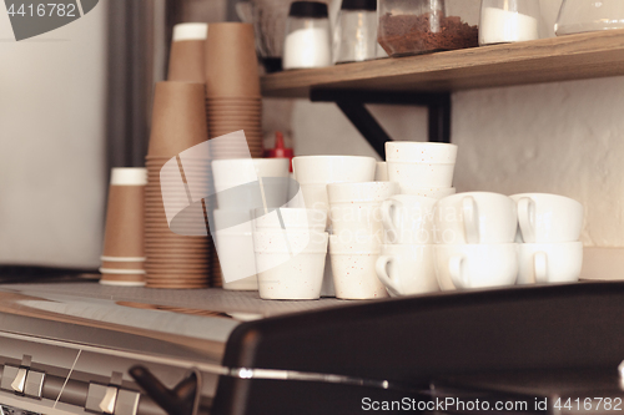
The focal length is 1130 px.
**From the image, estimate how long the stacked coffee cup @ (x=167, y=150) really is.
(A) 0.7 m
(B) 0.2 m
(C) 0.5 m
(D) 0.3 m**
(D) 0.3 m

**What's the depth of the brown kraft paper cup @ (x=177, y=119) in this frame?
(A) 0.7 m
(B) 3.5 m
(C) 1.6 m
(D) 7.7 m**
(C) 1.6 m

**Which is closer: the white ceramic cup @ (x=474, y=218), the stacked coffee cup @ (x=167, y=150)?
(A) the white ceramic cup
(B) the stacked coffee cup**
(A) the white ceramic cup

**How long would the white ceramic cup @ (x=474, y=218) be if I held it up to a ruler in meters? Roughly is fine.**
0.1 m.

